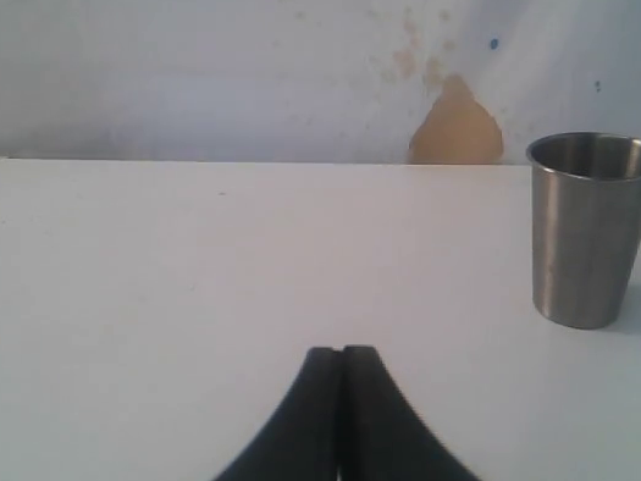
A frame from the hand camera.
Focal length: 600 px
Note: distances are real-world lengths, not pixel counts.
1. Work out how far the spot at (467, 338) is from the spot at (276, 368). Tell me briefly.
Approximately 136 millimeters.
2. I'd like the distance from the camera to the spot at (467, 338). Tell me briefly.
Estimated at 428 millimeters.
3. As seen in the photo, which lies farther from the camera: the spot at (611, 191) or the spot at (514, 260)? Tell me briefly.
The spot at (514, 260) is farther.
